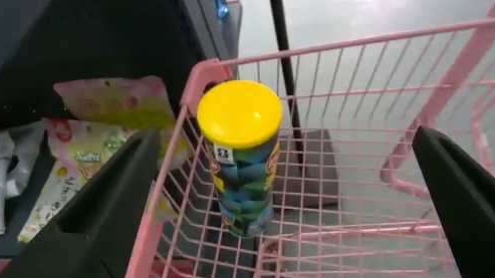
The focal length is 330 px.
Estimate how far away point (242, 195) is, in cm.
33.4
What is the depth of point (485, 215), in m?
0.08
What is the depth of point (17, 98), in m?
0.66
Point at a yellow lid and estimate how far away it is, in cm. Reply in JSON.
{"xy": [239, 106], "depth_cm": 27.4}
